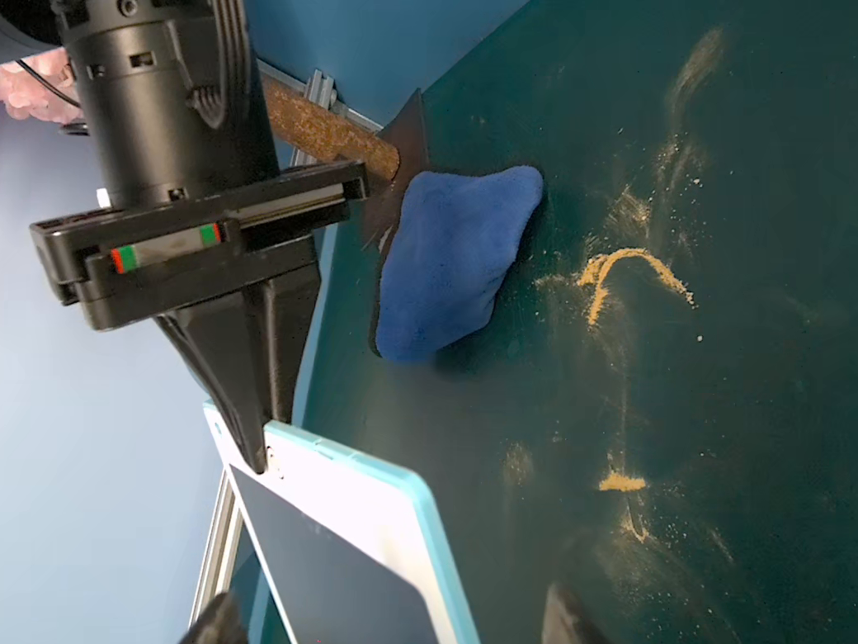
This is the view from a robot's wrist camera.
> In the left-right direction, how far is the blue cloth at (453, 261) from the fingers?
a. 2 inches to the right
b. 2 inches to the left
a
